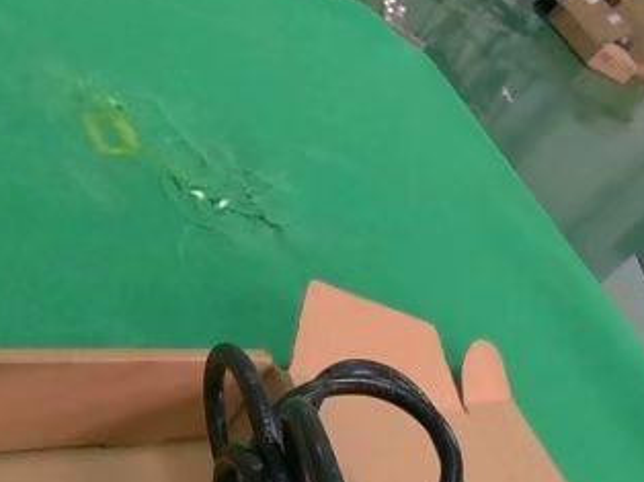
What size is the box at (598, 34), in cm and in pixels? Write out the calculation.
True size ~ 55.4 cm
Edge pixels: (564, 0), (635, 71)
Size in pixels = sqrt((635 - 564)**2 + (71 - 0)**2) = 100 px
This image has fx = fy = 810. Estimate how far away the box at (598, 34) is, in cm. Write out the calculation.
Depth = focal length * true size / size in pixels = 810 * 55.4 / 100 = 448.7 cm
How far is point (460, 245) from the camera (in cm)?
59.5
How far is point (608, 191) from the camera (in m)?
3.28
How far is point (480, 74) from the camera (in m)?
3.48
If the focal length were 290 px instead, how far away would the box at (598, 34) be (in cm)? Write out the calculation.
Depth = focal length * true size / size in pixels = 290 * 55.4 / 100 = 160.7 cm
